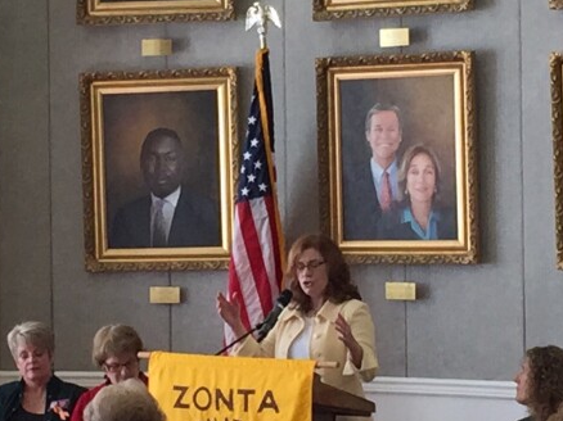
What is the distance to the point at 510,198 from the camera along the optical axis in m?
8.87

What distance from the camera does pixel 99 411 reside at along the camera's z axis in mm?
5317

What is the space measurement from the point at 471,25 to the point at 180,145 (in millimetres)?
1861

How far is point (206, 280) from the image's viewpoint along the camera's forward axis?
9574 mm

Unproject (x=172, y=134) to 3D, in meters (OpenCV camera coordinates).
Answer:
(-0.64, -0.45, 9.60)

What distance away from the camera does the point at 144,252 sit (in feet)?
31.5

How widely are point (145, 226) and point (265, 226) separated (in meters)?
0.95

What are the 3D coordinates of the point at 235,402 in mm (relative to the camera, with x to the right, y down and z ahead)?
(-186, 782, 6566)

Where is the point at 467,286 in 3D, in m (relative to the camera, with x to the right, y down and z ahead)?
(1.03, 0.42, 8.94)

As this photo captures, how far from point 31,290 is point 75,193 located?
66 cm

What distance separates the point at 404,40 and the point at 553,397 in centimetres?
362

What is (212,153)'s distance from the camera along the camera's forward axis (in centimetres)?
951

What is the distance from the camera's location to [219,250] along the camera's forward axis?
9465 mm

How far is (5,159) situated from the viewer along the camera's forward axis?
9947 mm

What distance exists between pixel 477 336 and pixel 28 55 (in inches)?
128

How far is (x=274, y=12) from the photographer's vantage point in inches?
366

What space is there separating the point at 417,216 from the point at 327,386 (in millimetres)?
2513

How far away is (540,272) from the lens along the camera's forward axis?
28.8ft
